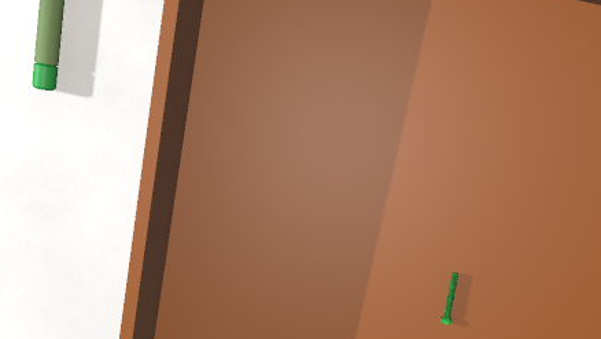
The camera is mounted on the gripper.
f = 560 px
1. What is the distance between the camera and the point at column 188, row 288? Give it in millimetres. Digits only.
240
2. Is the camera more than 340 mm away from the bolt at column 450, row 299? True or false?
False.
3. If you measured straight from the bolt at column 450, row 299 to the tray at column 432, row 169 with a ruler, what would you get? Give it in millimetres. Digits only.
57
